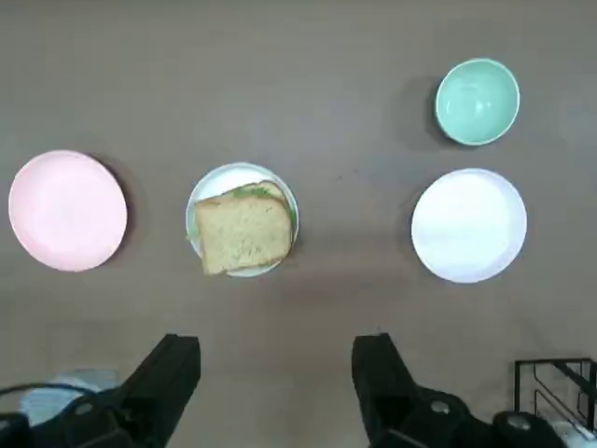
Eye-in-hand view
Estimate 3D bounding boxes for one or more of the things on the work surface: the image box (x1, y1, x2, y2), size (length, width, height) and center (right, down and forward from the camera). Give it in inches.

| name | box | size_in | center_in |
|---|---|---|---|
| mint green bowl | [436, 59, 520, 146] | [4.9, 4.7, 1.1] | [10.8, -7.4, 21.9] |

